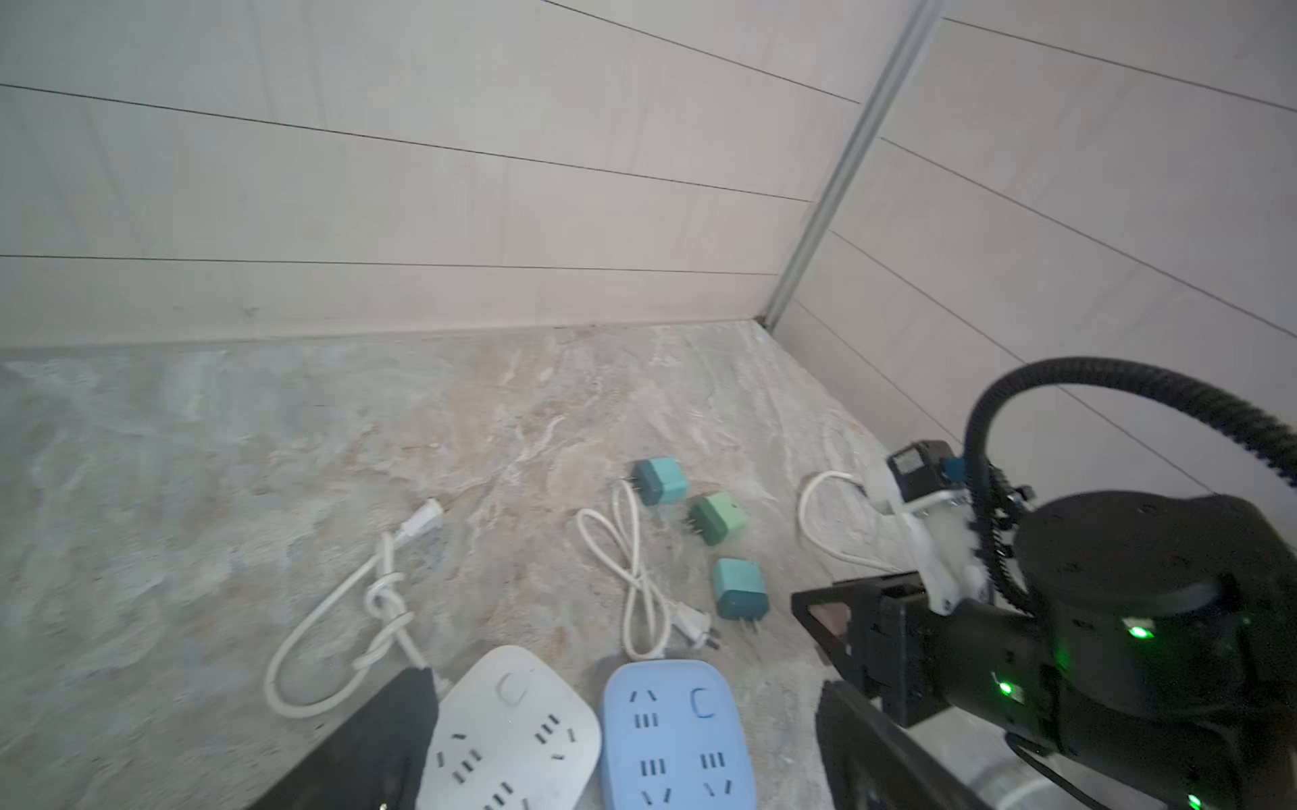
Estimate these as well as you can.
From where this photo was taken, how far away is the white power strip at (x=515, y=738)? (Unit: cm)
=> 27.7 centimetres
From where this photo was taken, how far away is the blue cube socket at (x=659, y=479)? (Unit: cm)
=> 46.3 centimetres
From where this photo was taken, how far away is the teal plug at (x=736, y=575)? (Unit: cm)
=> 41.0 centimetres
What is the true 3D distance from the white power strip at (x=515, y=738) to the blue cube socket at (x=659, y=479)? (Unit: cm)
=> 24.8 centimetres
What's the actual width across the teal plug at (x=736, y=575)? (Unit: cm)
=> 4.6 centimetres
